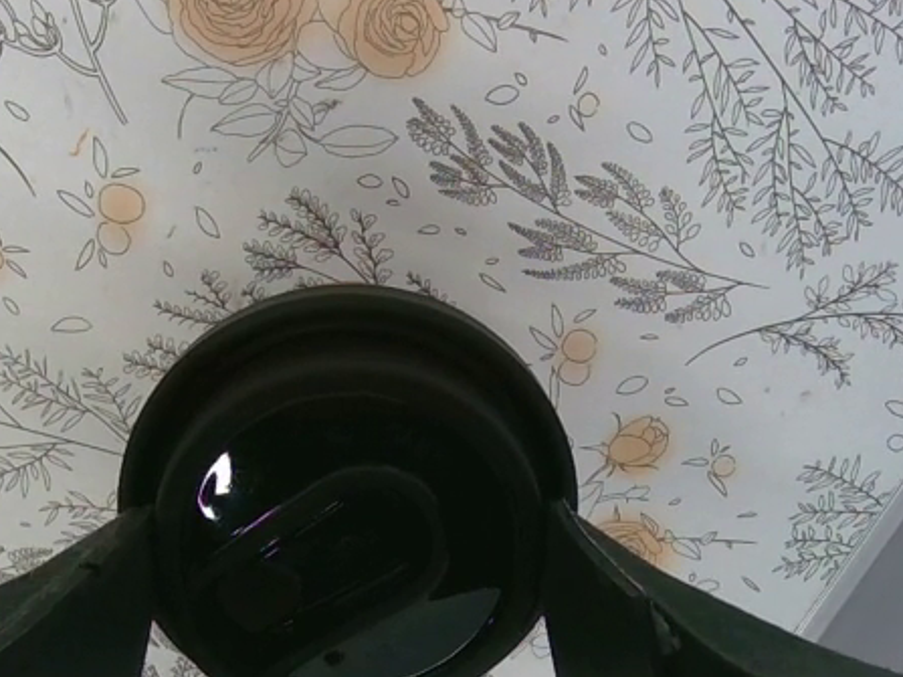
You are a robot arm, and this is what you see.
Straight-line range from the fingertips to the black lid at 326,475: 2 centimeters.
